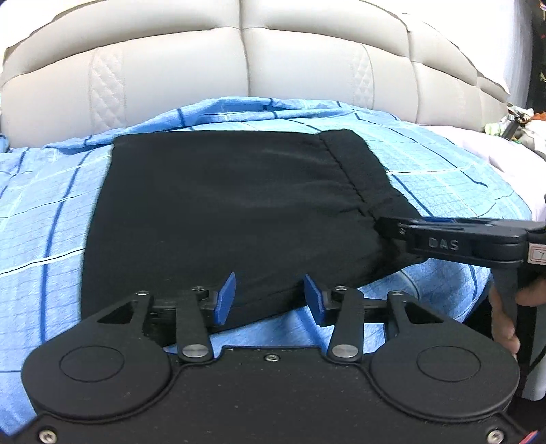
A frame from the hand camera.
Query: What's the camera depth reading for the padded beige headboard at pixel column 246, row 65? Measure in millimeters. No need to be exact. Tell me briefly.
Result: About 540 millimeters from the camera.
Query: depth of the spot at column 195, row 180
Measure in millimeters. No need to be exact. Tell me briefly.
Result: Around 219 millimeters.
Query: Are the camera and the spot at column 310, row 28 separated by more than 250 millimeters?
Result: yes
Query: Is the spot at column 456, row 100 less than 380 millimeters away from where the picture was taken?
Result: no
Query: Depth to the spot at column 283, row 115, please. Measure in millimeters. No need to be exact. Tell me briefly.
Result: 544 millimeters or so.
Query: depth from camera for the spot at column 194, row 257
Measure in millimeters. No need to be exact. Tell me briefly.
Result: Somewhere near 160 millimeters.
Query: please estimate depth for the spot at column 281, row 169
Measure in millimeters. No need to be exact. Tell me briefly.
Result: Close to 245 millimeters.
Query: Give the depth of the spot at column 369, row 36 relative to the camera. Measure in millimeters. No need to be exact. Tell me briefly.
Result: Roughly 607 millimeters from the viewpoint.
